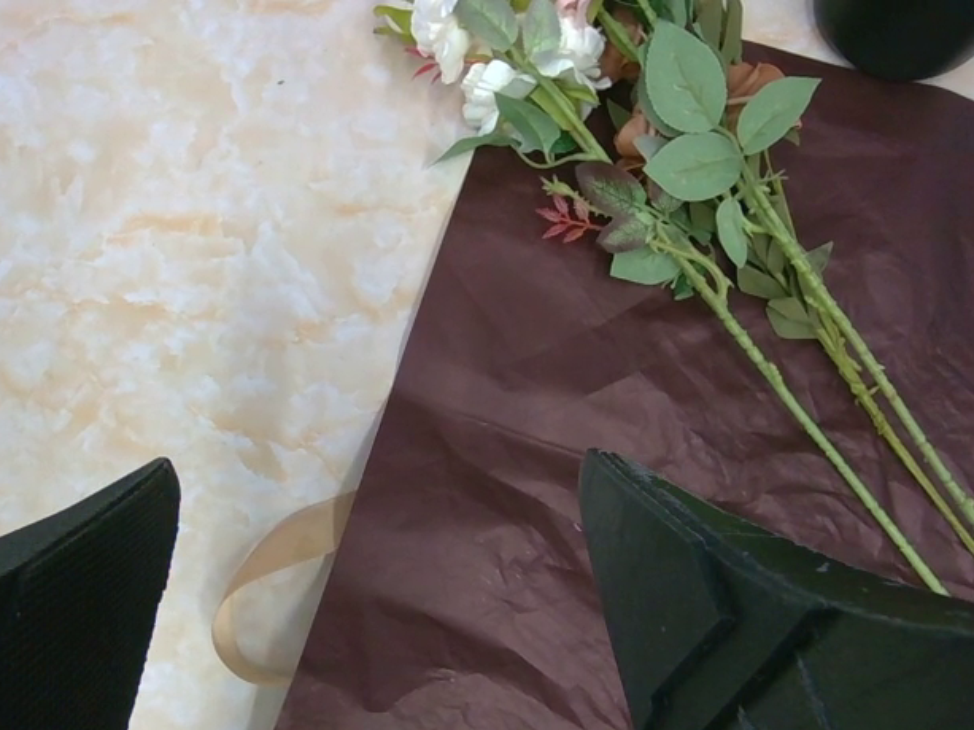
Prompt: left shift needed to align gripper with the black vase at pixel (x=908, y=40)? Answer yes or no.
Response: No.

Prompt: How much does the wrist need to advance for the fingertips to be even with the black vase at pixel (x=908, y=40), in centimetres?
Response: That'd be 29.3cm.

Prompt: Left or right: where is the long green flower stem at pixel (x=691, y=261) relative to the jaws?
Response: Hmm, right.

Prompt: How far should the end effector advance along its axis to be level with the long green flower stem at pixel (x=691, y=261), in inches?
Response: Estimated 7.6in.

